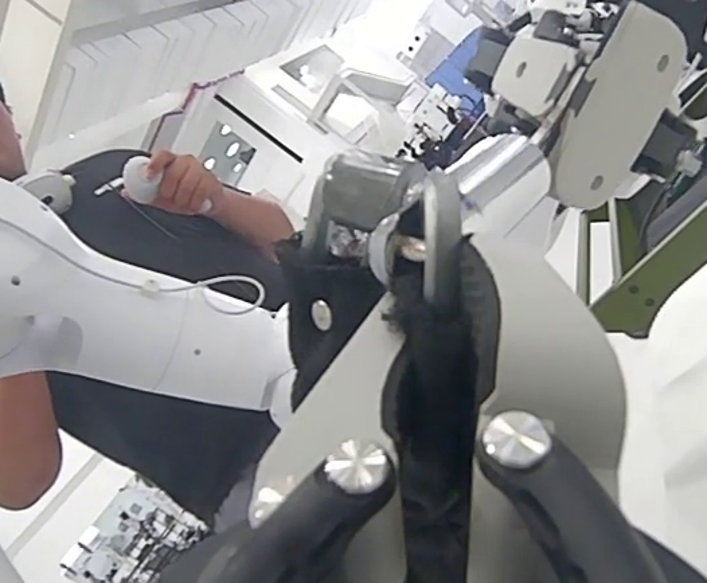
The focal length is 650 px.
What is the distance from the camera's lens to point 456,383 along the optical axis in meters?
0.110

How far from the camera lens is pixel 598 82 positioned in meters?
0.176

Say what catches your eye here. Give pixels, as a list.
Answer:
- padlock (360, 198)

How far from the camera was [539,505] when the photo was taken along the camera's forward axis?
74 mm

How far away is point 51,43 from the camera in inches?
211.70

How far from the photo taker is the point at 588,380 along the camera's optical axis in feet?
0.277

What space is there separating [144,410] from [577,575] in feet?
3.264

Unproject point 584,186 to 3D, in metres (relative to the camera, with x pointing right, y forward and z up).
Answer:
(0.072, 0.194, 0.033)

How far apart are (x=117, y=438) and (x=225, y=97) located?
6.038m

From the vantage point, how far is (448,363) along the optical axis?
10.8 centimetres

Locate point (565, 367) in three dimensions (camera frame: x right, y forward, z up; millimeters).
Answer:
(29, 86, -11)

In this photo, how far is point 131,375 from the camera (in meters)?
0.513

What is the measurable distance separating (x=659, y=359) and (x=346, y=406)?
0.506 m

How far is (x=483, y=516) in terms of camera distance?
3.32 inches
